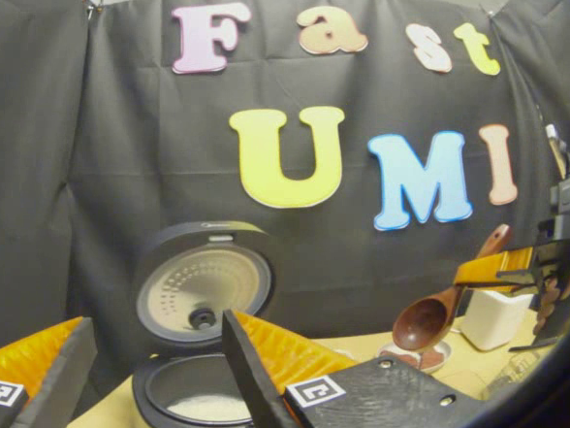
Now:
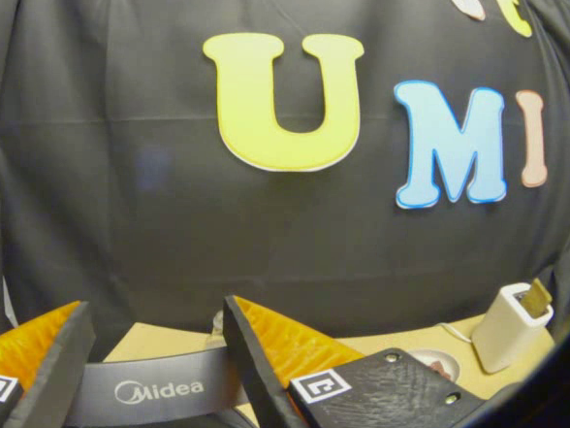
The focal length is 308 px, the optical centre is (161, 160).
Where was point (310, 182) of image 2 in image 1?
[308, 213]
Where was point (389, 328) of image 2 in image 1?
[381, 328]
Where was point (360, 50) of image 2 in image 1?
[341, 117]
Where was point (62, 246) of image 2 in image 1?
[118, 267]
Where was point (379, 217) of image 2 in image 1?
[362, 238]
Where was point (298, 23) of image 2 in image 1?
[296, 99]
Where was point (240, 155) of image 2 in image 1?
[257, 198]
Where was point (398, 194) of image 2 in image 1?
[376, 220]
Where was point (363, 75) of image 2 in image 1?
[344, 134]
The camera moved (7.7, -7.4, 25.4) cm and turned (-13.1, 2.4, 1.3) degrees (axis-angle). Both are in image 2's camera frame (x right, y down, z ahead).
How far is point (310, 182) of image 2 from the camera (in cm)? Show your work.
In image 1: (308, 213)
Lens distortion: too large to triangulate
Estimated depth ≈ 58.5 cm
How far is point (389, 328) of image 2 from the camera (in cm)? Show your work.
In image 1: (381, 328)
Lens distortion: too large to triangulate
Estimated depth ≈ 53.2 cm
